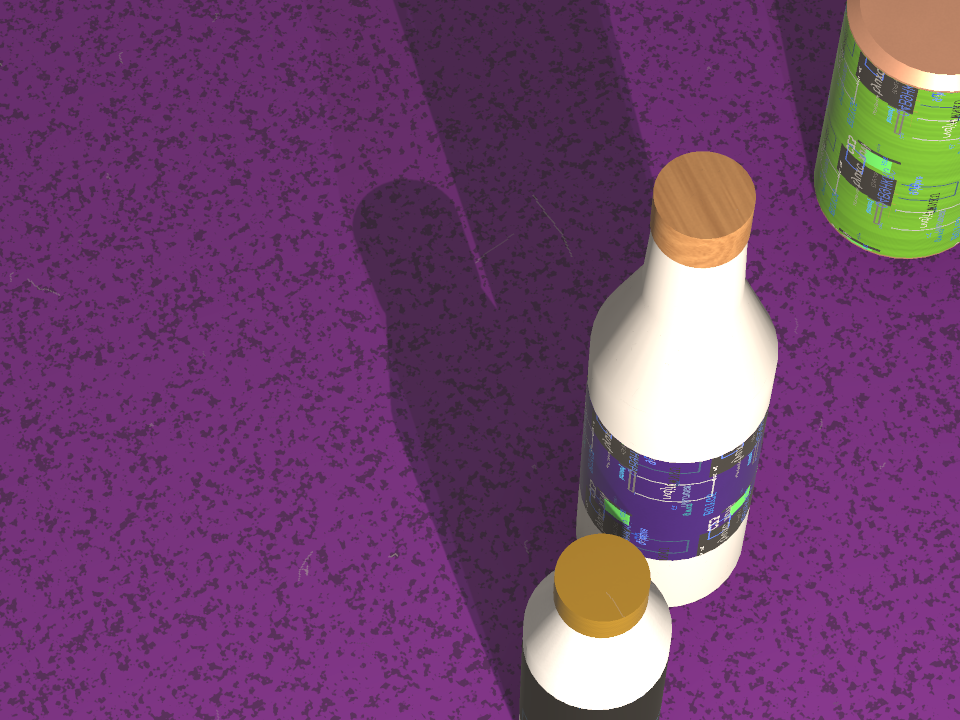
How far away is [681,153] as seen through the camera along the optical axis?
118.1 centimetres

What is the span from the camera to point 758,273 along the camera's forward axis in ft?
3.795

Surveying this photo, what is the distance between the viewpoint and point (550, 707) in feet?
3.299

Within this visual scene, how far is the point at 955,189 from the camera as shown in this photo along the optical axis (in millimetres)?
1115

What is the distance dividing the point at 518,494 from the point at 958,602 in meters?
0.161

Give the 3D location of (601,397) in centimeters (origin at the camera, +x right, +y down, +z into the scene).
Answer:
(3.9, 1.2, 98.5)

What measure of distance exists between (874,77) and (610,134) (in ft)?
0.484

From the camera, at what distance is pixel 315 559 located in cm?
110.0

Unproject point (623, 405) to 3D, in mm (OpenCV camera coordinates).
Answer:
(45, 14, 973)

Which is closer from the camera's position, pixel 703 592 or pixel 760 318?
pixel 760 318

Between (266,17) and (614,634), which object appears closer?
(614,634)

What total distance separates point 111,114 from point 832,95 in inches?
10.98

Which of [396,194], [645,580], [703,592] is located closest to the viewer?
[645,580]

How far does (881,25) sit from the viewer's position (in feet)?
3.486

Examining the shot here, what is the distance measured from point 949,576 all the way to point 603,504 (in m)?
0.140

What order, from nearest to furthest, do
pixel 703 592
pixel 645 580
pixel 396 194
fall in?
pixel 645 580 < pixel 703 592 < pixel 396 194

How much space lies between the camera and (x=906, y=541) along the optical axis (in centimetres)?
110.5

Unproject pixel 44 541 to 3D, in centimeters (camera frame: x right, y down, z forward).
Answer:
(-15.5, 6.5, 110.3)

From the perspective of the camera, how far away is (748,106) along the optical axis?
3.910ft

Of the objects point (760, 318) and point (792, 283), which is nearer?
point (760, 318)

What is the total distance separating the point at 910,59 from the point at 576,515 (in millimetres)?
201

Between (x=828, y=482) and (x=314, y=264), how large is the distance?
20.8 centimetres

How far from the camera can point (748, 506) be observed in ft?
3.483
